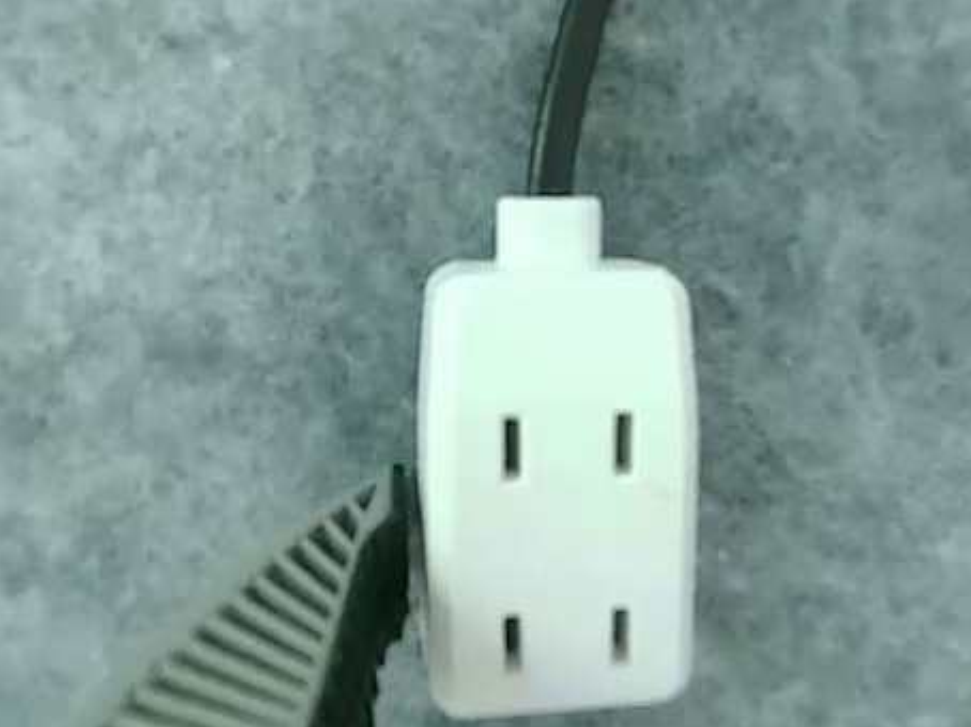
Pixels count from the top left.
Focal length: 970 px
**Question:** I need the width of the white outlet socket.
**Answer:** 2.9 cm

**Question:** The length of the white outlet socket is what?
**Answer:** 5.3 cm

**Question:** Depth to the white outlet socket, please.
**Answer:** 10.0 cm

